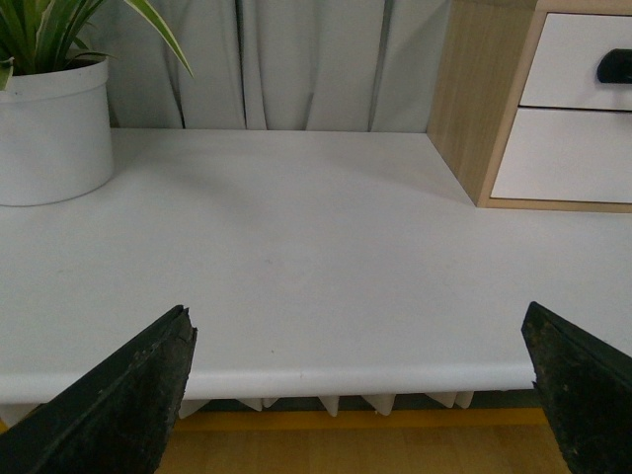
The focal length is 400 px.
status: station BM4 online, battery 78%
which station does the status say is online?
BM4
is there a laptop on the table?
No, there's no laptop on the table.
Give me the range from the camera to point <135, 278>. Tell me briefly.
Approximately 33.6 cm.
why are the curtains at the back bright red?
They aren't red, the curtains are grey.
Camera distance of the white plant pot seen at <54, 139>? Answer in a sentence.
That's 39.9 cm.
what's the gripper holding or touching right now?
Nothing, the space between the dark fingers is empty.
